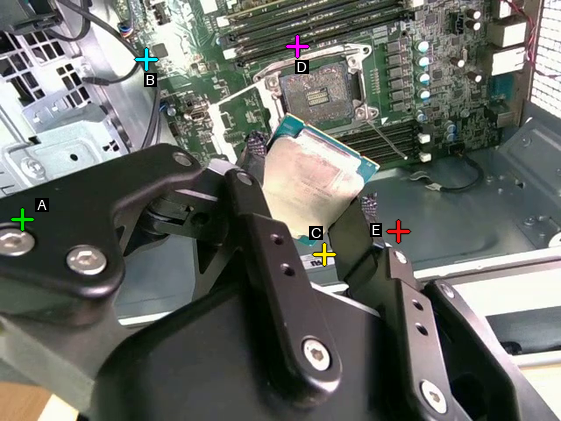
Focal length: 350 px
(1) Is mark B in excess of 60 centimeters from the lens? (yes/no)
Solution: No
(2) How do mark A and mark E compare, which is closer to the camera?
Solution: mark A
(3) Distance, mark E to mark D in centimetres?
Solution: 17.3
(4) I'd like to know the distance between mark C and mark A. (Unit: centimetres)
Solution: 23.6
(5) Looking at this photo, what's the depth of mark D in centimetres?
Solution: 28.6
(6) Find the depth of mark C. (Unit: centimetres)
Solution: 28.2
